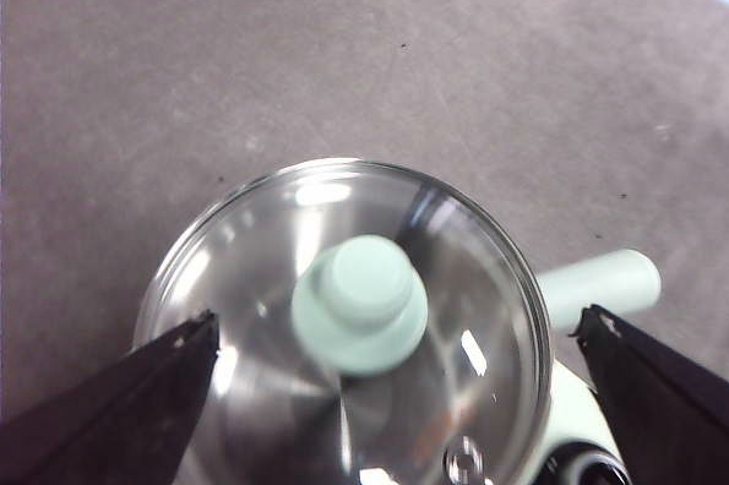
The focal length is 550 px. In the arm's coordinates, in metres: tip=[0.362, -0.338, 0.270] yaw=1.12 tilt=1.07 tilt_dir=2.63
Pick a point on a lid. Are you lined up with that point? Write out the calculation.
Lid: pixel (343, 327)
Spot straight below the gripper: (375, 454)
Gap right in the picture ~ -0.014 m
Gap up in the picture ~ 0.032 m
Picture right, in the arm's axes = (cos(yaw), sin(yaw)) = (cos(1.12), sin(1.12)) = (0.436, 0.900)
Picture up, in the arm's axes = (-sin(yaw), cos(yaw)) = (-0.900, 0.436)
Move = gap right * picture right + gap up * picture up = -0.014 * (0.436, 0.900) + 0.032 * (-0.900, 0.436) = (-0.035, 0.001) m
New position = tip + move = (0.362, -0.338) + (-0.035, 0.001) = (0.327, -0.337) m
Distance to move = sqrt((-0.035)**2 + 0.001**2) = 0.035 m
Lined up (within 0.02 m)? 0.035 >= 0.02, so no
